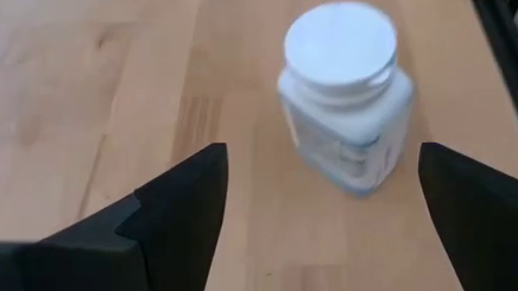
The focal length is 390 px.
> Someone sees this photo directly on a screen. Which half, right or left, should they look at to find the white cap @ [340, 43]?
right
> Turning the camera which way, left or right, would fail to move the white cap @ [340, 43] toward the centre of the frame?
left
